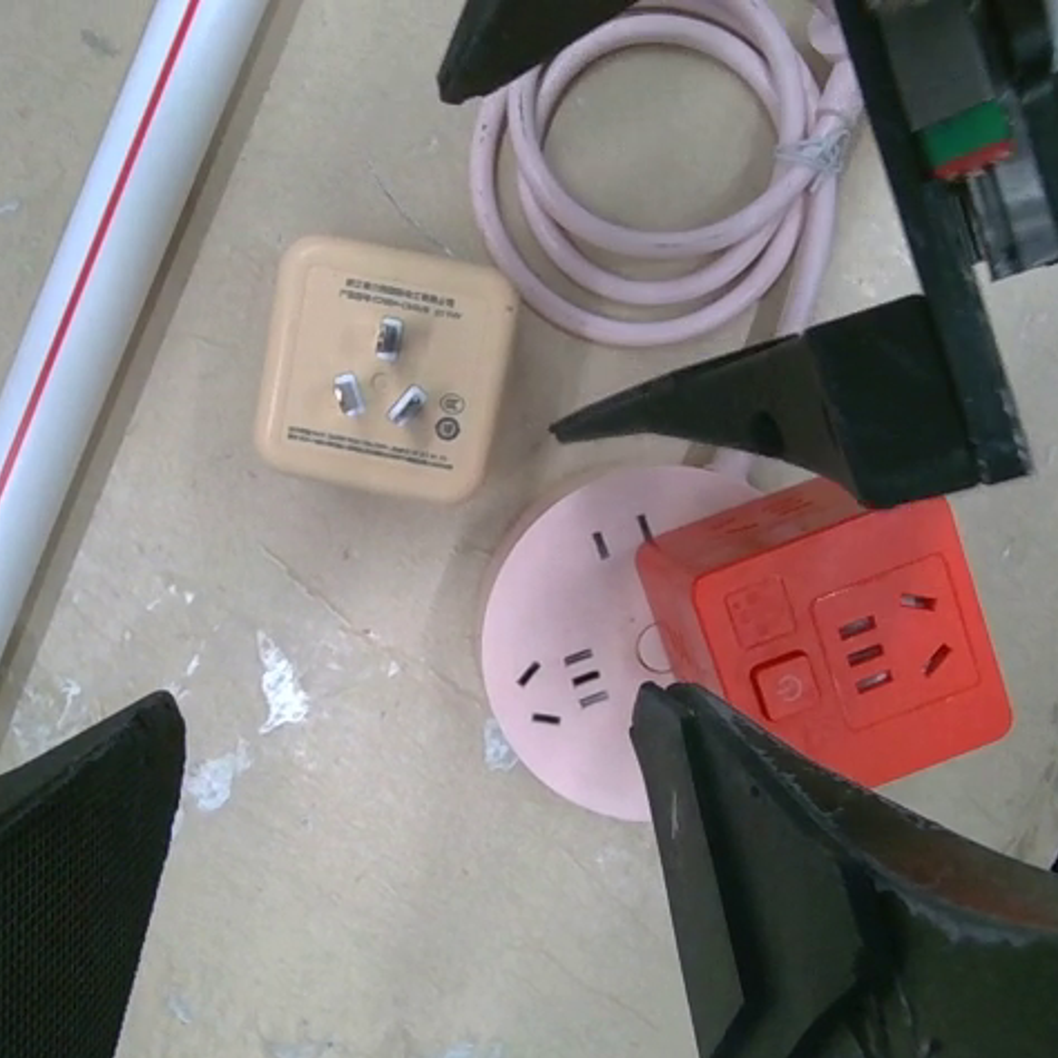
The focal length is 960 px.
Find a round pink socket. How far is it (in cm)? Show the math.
Pixel: (572, 646)
Endpoints: (543, 782), (647, 466)
Span in the image = √((647 − 543)² + (782 − 466)²) = 333 px
Actual span ≈ 9.2 cm
Distance = focal length × actual span ÷ span in the image = 960 × 9.2 ÷ 333 = 26.5 cm
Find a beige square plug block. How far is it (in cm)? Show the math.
Pixel: (396, 322)
Endpoints: (362, 487), (406, 252)
Span in the image = √((406 − 362)² + (487 − 252)²) = 239 px
Actual span ≈ 5.5 cm
Distance = focal length × actual span ÷ span in the image = 960 × 5.5 ÷ 239 = 22.1 cm
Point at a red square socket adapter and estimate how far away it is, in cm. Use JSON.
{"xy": [809, 590], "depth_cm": 20.4}
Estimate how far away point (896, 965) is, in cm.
7.7
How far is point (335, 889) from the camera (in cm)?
29.8
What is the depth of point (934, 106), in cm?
9.8
